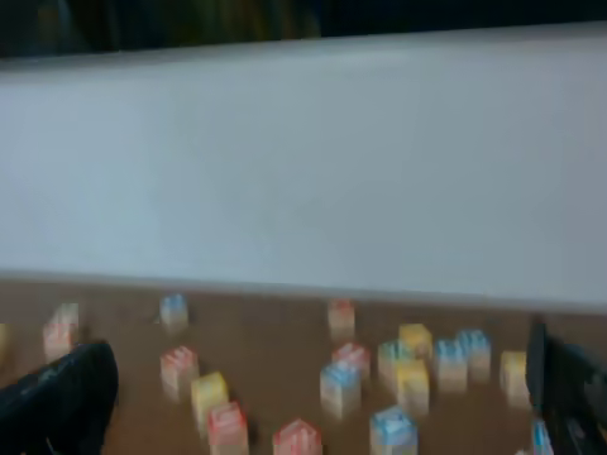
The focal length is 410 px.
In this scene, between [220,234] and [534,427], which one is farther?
[220,234]

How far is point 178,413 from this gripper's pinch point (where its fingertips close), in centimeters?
37.3

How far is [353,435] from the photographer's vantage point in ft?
1.220

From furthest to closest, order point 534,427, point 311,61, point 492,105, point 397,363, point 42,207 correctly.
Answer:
point 42,207
point 311,61
point 492,105
point 397,363
point 534,427

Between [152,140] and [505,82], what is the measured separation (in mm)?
525

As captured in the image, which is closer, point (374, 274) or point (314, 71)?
point (314, 71)

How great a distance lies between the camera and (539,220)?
562 millimetres

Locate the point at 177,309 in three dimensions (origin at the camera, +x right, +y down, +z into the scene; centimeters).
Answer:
(-17.5, 11.4, 57.8)

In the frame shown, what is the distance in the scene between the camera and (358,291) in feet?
2.144

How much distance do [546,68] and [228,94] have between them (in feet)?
1.427

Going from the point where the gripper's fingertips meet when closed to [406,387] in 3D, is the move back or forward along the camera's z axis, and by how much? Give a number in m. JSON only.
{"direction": "forward", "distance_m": 0.307}

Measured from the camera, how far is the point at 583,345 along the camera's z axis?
0.483 meters

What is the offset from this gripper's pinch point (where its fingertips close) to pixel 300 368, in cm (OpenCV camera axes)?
(-0.6, 12.7, 37.6)

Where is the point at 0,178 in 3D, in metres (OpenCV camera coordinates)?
(-0.545, -0.088, 0.753)

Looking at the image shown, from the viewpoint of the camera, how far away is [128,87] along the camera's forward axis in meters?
0.645

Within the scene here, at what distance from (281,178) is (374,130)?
157mm

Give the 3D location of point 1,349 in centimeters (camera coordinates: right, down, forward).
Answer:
(-36.9, 15.0, 51.2)

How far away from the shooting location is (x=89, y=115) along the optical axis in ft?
2.214

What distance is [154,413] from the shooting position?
41.1 cm

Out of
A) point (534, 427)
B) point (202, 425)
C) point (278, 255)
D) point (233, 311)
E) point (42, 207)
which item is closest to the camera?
point (534, 427)

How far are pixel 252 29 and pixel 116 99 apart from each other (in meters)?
0.241

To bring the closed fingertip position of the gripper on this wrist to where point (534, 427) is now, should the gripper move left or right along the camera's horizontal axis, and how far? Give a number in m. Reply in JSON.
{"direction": "right", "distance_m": 0.192}

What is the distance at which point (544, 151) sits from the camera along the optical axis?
1.760 ft

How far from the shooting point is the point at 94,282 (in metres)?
0.739

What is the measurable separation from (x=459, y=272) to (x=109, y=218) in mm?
588

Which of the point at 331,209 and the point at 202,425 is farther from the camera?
the point at 331,209

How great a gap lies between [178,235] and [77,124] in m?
0.246
